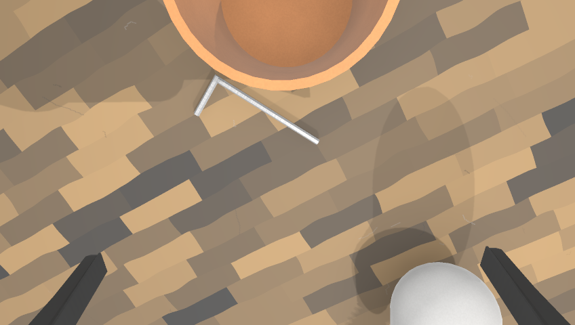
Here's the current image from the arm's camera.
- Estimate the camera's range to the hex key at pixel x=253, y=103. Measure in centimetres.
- Maybe 19 cm.
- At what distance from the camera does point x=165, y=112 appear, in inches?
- 8 in.
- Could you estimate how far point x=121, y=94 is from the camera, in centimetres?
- It's 19 cm away.
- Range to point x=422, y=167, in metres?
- About 0.20 m from the camera.
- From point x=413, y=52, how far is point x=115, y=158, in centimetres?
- ~17 cm
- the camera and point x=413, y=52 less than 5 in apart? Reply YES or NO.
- NO.
